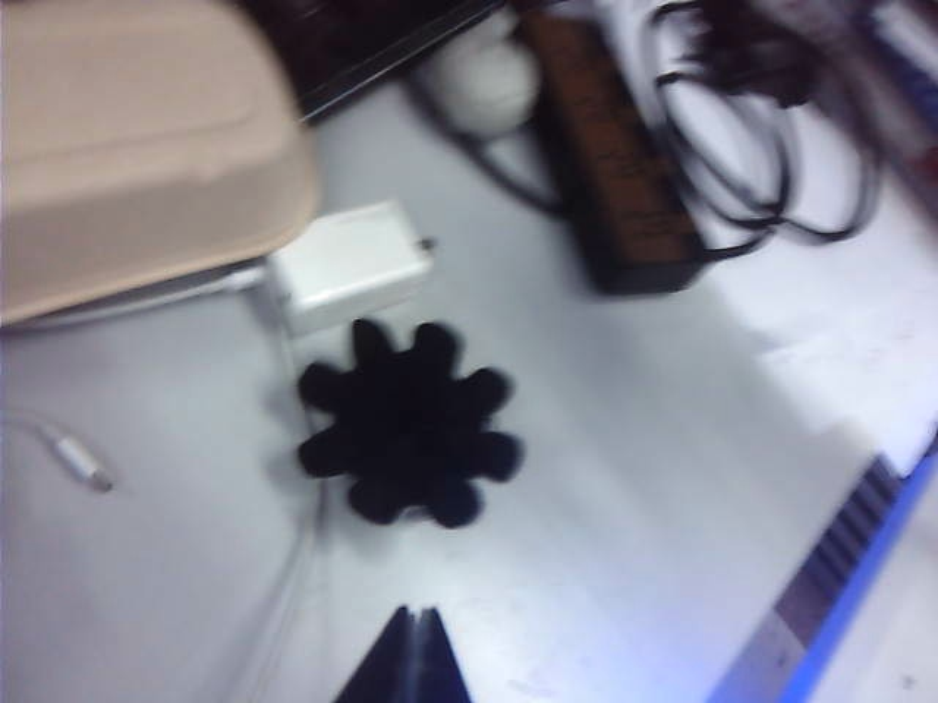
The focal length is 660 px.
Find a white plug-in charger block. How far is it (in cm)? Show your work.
Pixel: (356, 262)
Edge pixels: (277, 291), (417, 237)
Size in the image = √((417 − 277)² + (291 − 237)²) = 150 px
Real size ≈ 7.1 cm
Distance = focal length × real size ÷ size in the image = 660 × 7.1 ÷ 150 = 31.2 cm
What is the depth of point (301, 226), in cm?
29.4
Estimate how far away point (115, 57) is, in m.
0.23
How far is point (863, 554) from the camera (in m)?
0.38
